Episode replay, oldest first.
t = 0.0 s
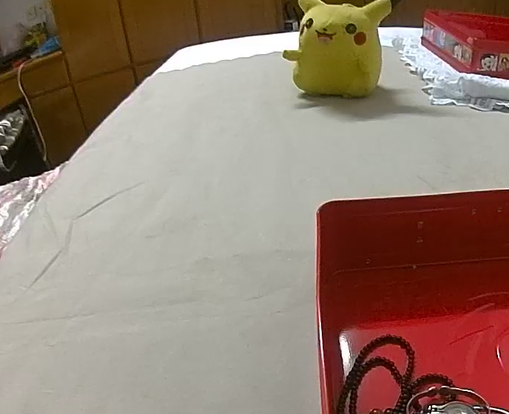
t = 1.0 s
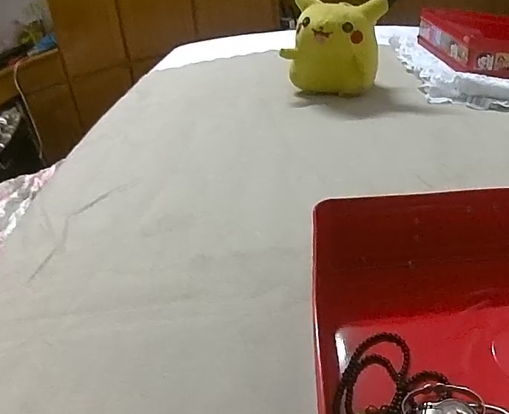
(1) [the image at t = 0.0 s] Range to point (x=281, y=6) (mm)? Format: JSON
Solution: {"result_mm": 1966}
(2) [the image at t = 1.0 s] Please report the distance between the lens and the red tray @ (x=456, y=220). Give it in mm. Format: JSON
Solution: {"result_mm": 310}
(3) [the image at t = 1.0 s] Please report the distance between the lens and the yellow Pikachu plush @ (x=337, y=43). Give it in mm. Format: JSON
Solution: {"result_mm": 582}
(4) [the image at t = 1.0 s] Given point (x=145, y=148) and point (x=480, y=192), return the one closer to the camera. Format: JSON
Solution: {"result": "point (x=480, y=192)"}
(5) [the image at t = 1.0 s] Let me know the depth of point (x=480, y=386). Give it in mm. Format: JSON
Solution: {"result_mm": 238}
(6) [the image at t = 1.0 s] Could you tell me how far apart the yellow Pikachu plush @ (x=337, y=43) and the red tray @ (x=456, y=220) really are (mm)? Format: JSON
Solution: {"result_mm": 361}
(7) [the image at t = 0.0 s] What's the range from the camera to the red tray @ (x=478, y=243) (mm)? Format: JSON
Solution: {"result_mm": 314}
